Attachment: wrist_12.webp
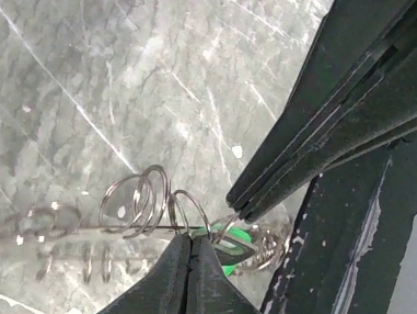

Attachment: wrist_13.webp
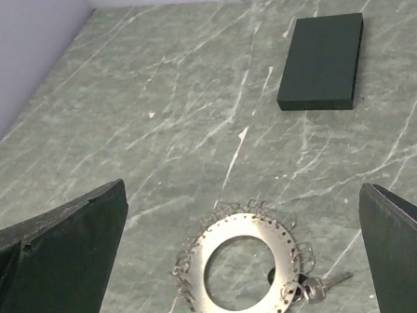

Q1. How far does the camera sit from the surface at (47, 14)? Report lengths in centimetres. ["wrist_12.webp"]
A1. The distance between the lens and the surface at (47, 14) is 34.0 centimetres.

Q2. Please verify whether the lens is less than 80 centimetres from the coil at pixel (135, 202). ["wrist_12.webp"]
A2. yep

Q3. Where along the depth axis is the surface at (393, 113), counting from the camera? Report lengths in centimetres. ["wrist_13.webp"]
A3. The camera sees the surface at (393, 113) at a depth of 47.9 centimetres.

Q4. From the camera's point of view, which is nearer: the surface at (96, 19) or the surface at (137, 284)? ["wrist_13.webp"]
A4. Between the surface at (96, 19) and the surface at (137, 284), the lens is nearest to the surface at (137, 284).

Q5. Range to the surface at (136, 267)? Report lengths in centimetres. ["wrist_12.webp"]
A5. The depth of the surface at (136, 267) is 33.4 centimetres.

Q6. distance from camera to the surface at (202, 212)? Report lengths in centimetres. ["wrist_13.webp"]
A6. The z-distance from the camera to the surface at (202, 212) is 52.9 centimetres.

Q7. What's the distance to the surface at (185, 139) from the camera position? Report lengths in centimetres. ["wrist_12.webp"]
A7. The camera is separated from the surface at (185, 139) by 36.7 centimetres.

